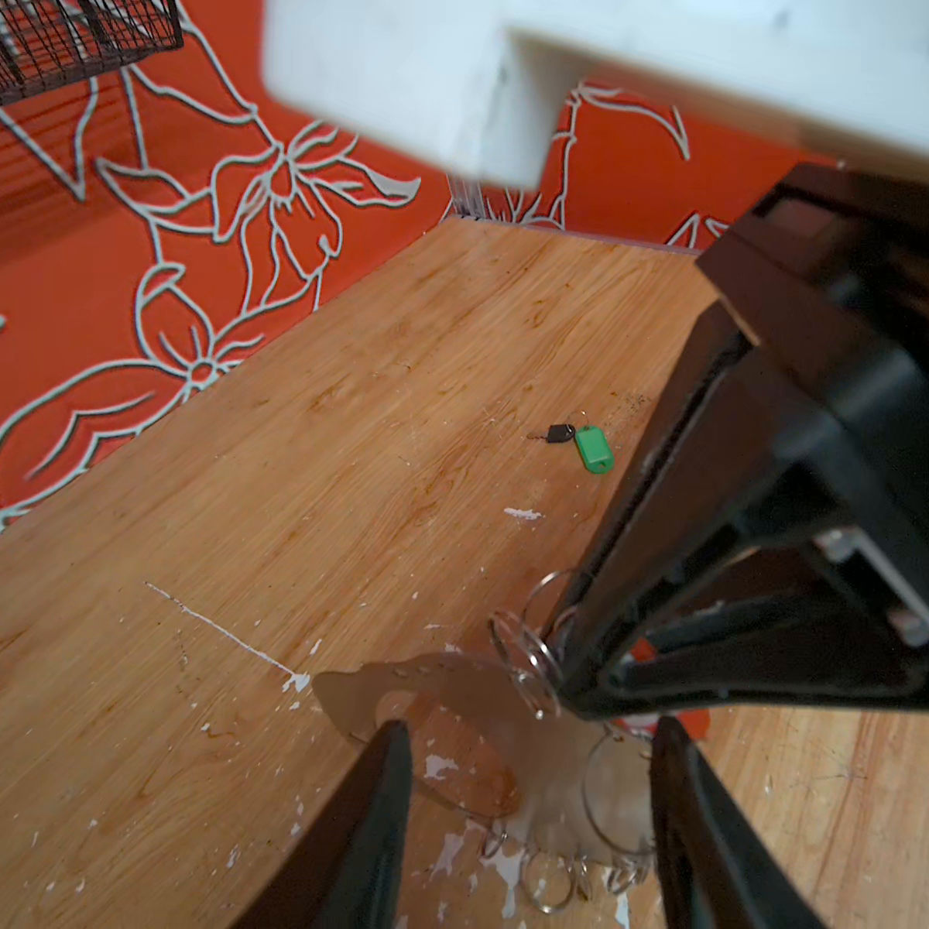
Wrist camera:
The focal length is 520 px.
The left/right gap between the gripper fingers and the green-tagged key at <594, 450> measures 5.6 centimetres to the right.
The approach-axis offset between the TCP and the green-tagged key at <594, 450> is 30.2 centimetres.
